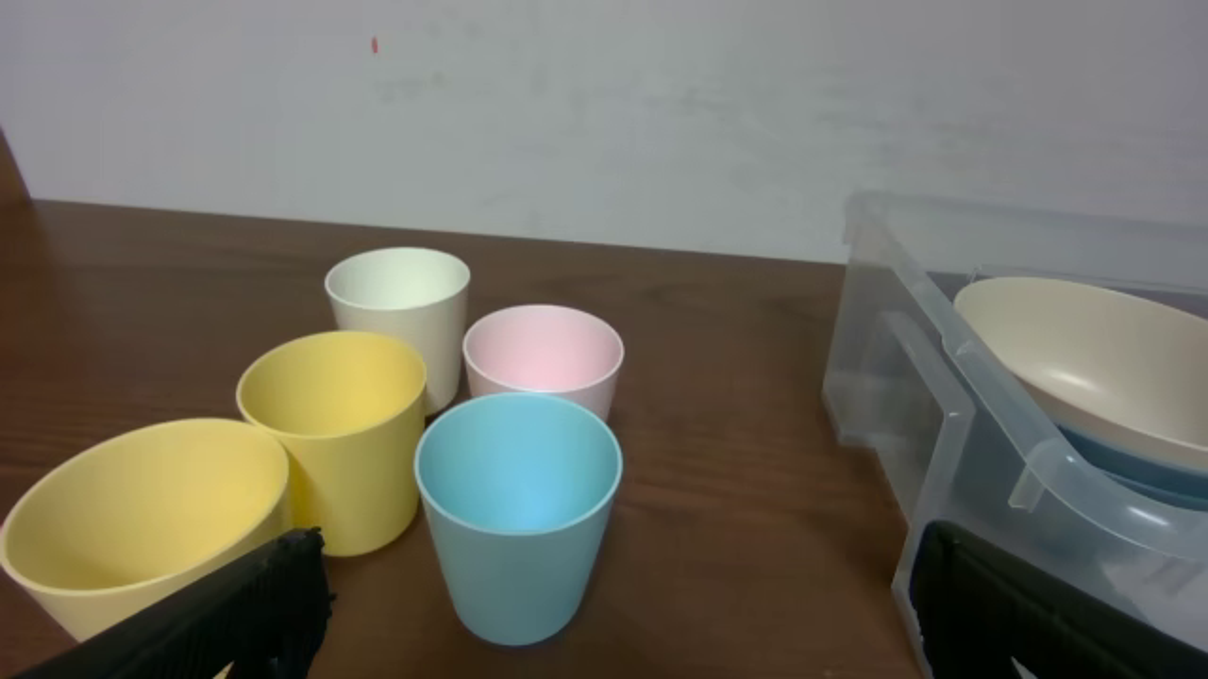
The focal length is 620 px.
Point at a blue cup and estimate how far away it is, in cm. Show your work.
Position in the image: (518, 455)
Opposite edges: (469, 629), (539, 394)
Span in pixels = √((539 − 469)² + (629 − 394)²) = 245 px
Real span ≈ 10.0 cm
Depth = focal length × real span ÷ span in pixels = 620 × 10.0 ÷ 245 = 25.3 cm
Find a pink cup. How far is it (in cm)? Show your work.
Position in the image: (538, 347)
Opposite edges: (465, 341), (618, 368)
Span in pixels = √((618 − 465)² + (368 − 341)²) = 155 px
Real span ≈ 7.6 cm
Depth = focal length × real span ÷ span in pixels = 620 × 7.6 ÷ 155 = 30.4 cm
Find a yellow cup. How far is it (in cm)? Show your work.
Position in the image: (329, 393)
Opposite edges: (307, 336), (403, 531)
Span in pixels = √((403 − 307)² + (531 − 336)²) = 217 px
Real span ≈ 10.2 cm
Depth = focal length × real span ÷ span in pixels = 620 × 10.2 ÷ 217 = 29.1 cm
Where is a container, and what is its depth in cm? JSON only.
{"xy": [991, 480], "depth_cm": 22.2}
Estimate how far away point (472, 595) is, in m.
0.23
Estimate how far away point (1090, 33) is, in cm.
50.4
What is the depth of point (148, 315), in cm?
44.1
